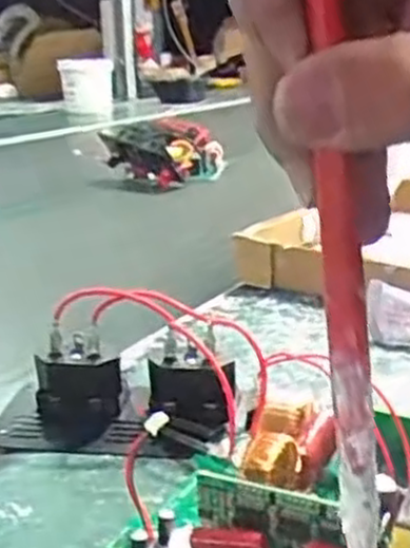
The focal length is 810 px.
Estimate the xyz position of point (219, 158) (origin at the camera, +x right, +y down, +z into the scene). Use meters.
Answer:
(0.025, -0.180, 1.310)

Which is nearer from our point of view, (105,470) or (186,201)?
(105,470)

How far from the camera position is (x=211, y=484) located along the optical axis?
11.10 inches

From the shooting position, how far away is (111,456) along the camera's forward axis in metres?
0.373

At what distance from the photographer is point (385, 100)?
18.6 cm

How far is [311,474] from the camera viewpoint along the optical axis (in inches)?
12.48

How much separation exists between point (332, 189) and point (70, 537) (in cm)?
18.4

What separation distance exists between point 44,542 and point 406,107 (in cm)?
21.6

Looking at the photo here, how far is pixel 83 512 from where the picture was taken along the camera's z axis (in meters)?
0.330

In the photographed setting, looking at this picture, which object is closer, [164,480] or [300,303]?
[164,480]

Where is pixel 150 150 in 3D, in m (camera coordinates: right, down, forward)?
(-0.075, -0.171, 1.171)

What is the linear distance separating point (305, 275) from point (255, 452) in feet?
1.067

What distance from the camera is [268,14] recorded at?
20.0 centimetres

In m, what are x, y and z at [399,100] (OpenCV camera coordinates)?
(0.044, -0.039, 0.185)

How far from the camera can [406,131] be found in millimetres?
191

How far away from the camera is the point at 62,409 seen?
404mm

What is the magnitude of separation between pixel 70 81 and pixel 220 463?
2.135 m

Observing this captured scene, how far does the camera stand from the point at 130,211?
1261 mm

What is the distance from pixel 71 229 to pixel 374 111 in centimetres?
114.9

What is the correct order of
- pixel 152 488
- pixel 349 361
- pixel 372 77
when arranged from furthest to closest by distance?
pixel 152 488, pixel 349 361, pixel 372 77

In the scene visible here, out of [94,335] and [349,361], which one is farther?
[94,335]

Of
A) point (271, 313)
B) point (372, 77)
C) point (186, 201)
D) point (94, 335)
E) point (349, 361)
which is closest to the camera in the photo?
point (372, 77)

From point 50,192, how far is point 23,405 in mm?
849
